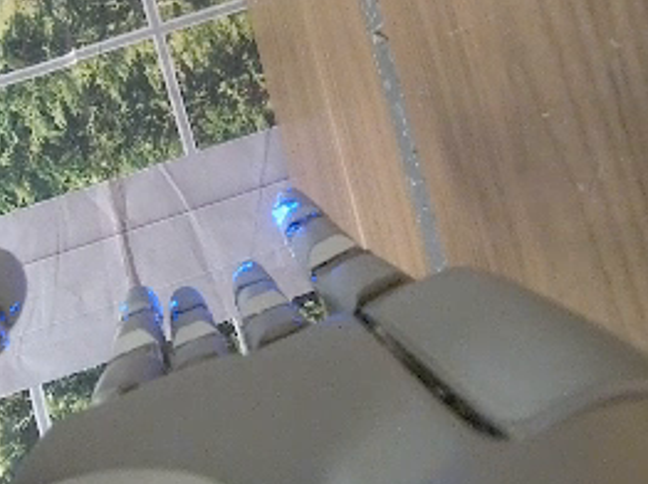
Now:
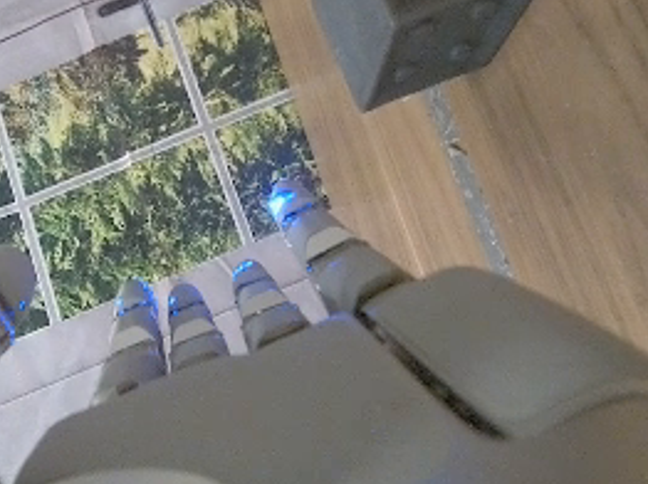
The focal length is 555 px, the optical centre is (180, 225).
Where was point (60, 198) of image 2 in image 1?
[0, 92]
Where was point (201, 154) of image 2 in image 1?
[149, 57]
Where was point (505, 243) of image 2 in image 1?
[415, 131]
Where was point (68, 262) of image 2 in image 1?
[5, 159]
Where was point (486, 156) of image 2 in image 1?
[404, 40]
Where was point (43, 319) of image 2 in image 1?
out of view
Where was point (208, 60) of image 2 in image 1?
out of view
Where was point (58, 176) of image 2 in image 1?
out of view
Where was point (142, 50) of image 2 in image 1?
out of view
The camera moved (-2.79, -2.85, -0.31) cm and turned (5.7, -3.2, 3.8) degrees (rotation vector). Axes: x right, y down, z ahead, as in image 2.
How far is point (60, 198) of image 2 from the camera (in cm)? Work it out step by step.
In image 1: (0, 92)
Lens distortion: small, but non-square pixels can throw off triangulation
Estimated depth ≈ 53.9 cm
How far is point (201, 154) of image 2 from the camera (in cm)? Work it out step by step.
In image 1: (149, 57)
Lens distortion: small, but non-square pixels can throw off triangulation
Estimated depth ≈ 53.7 cm
